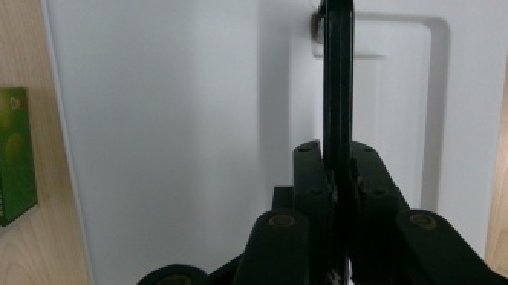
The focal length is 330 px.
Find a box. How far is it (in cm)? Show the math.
Location: (9, 198)
Endpoints: (9, 88), (9, 227)
Size in the image = 227 - 88 = 139 px
True size ≈ 8.4 cm
Distance = focal length × true size / size in the image = 330 × 8.4 / 139 = 19.9 cm
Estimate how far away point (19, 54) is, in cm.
21.4
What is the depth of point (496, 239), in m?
0.37
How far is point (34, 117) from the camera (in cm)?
22.3
